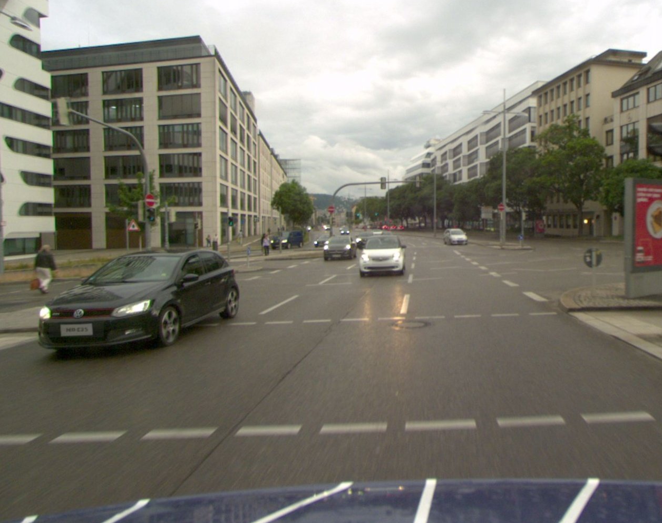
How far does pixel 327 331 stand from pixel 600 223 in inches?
2498

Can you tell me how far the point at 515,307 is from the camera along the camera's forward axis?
9619 mm

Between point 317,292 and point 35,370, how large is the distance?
8.09 meters

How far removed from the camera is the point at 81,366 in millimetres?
7570

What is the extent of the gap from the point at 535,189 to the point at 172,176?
46151 millimetres

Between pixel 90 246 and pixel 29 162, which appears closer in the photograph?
pixel 29 162

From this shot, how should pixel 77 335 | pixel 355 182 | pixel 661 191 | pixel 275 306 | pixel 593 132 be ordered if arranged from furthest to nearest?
pixel 593 132 > pixel 355 182 > pixel 275 306 > pixel 661 191 > pixel 77 335

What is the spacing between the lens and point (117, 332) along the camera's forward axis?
23.9ft

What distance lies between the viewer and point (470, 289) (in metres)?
13.0

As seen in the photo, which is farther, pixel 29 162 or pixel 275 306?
pixel 29 162

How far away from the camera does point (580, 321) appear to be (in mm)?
7674

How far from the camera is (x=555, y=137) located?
58391mm

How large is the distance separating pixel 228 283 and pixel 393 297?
14.7ft

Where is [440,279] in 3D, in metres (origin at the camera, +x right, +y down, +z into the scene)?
(4.05, 0.64, 16.85)

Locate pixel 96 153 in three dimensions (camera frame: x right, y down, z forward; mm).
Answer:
(-27903, -13636, 66667)

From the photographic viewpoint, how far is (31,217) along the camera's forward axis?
180 ft

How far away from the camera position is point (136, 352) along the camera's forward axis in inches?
293

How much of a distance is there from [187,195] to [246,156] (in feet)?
43.1

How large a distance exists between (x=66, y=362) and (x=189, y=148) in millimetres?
56293

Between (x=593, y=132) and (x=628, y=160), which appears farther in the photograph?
(x=593, y=132)

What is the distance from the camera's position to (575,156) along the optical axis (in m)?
59.0

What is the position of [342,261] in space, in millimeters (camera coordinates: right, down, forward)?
(956, -18, 28582)

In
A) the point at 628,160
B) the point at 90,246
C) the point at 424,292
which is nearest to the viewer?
the point at 424,292
